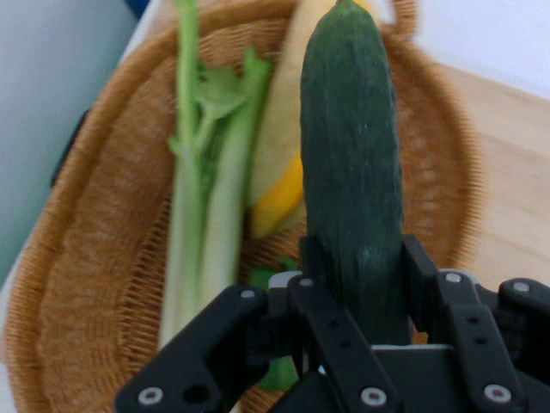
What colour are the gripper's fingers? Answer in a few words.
Black with silver screws
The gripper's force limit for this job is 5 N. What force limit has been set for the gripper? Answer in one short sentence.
The gripper's force limit is 5 N.
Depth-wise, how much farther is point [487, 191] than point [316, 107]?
23.0 cm
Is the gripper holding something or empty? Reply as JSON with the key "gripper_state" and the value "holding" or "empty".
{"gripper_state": "holding"}
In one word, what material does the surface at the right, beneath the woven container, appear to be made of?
Wood
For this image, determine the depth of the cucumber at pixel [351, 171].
16.4 cm
